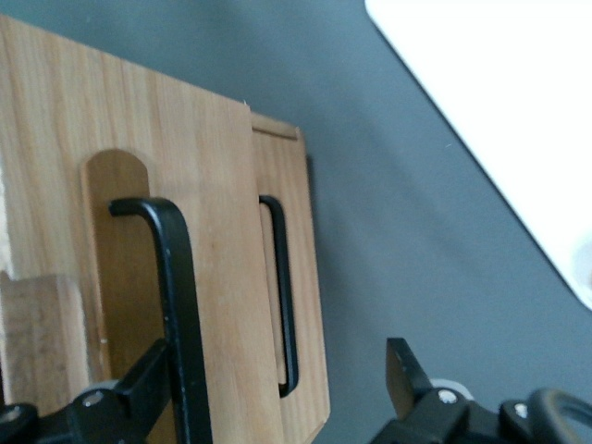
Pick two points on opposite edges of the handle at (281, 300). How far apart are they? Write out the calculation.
Real size ≈ 16.6 cm
Edges: (270, 196), (291, 390)
Size in pixels = √((291 - 270)² + (390 - 196)²) = 195 px
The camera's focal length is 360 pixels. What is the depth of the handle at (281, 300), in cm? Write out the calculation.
Distance = focal length × real size / size in pixels = 360 × 16.6 / 195 = 30.6 cm
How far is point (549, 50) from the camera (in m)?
0.295
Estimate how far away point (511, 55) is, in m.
0.308
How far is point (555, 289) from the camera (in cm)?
31.0
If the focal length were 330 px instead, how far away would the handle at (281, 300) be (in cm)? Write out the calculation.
Distance = focal length × real size / size in pixels = 330 × 16.6 / 195 = 28.1 cm
